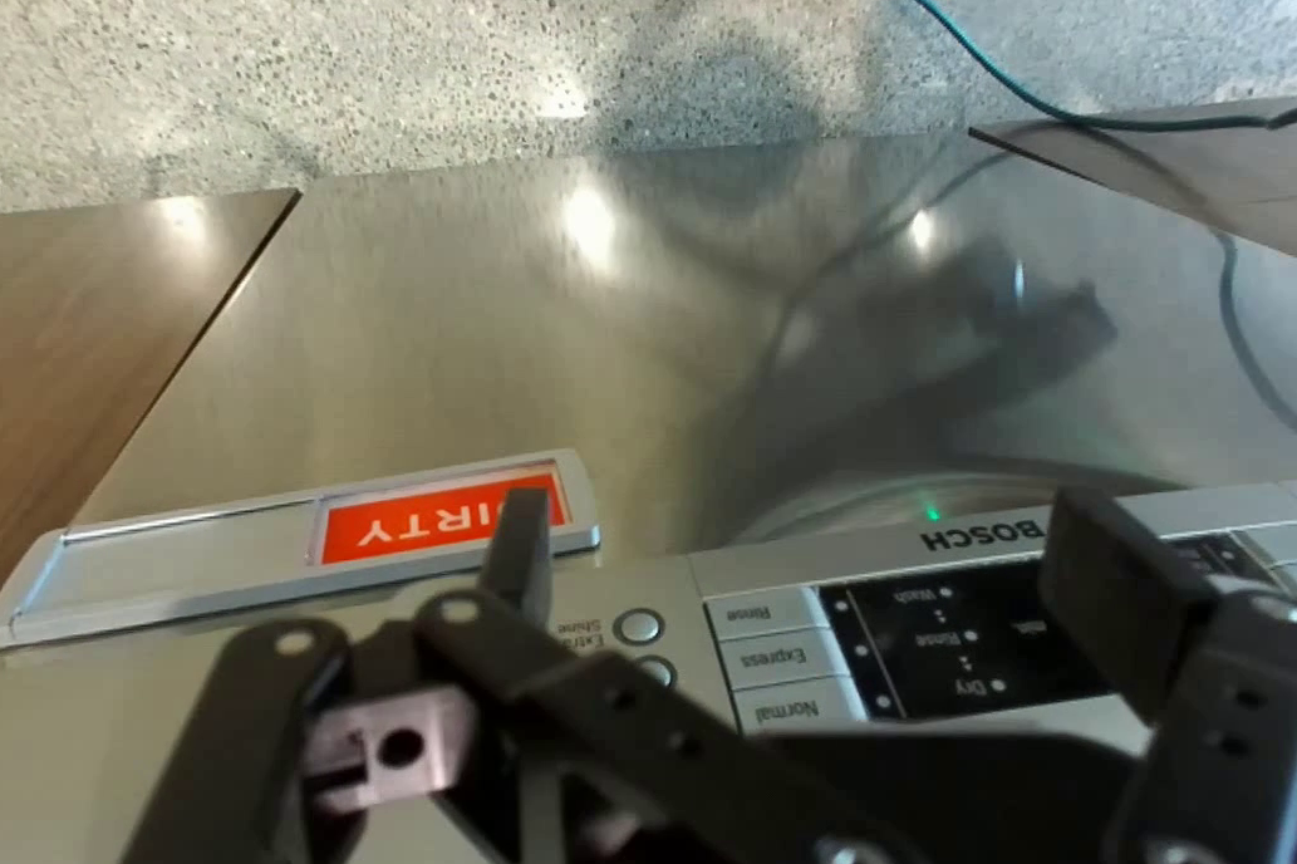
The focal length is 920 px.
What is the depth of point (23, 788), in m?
0.208
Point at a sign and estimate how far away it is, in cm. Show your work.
Pixel: (295, 546)
Edges: (0, 596), (593, 497)
Span in the image = √((593 - 0)² + (596 - 497)²) = 601 px
Physical span ≈ 17.2 cm
Distance from the camera = focal length × physical span / span in the image = 920 × 17.2 / 601 = 26.3 cm
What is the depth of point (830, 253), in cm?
54.4
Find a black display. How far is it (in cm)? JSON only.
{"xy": [929, 659], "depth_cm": 22.2}
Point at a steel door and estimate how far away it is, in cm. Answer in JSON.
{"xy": [465, 328], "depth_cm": 45.4}
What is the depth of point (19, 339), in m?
0.490
